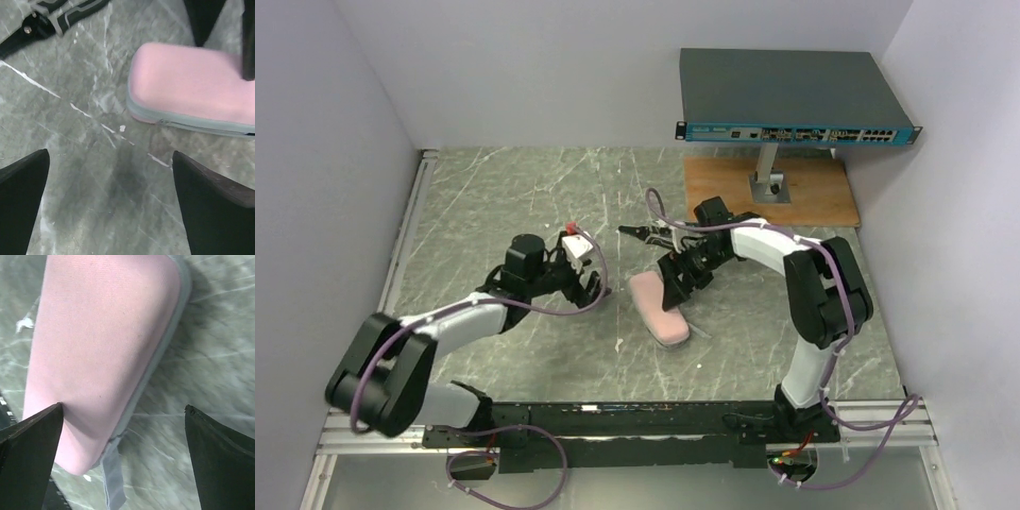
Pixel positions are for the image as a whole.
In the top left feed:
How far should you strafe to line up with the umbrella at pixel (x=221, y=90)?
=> Right: 3.8 in
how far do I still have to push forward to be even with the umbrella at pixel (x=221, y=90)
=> About 2.9 in
